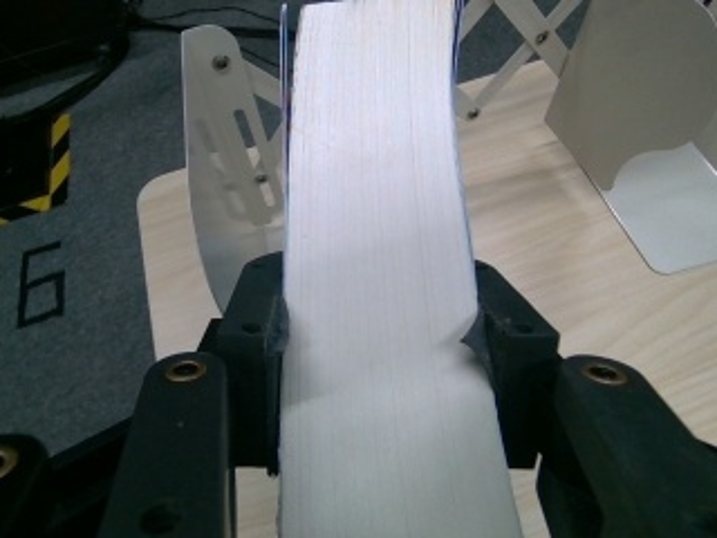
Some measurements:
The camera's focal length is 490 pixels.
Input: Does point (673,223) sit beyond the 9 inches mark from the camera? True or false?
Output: true
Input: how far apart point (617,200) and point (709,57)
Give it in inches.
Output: around 5 inches
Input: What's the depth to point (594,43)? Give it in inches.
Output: around 12 inches
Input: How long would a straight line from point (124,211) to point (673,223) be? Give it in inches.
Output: around 45 inches
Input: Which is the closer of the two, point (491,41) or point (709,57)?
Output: point (709,57)
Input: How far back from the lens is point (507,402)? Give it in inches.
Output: around 3 inches
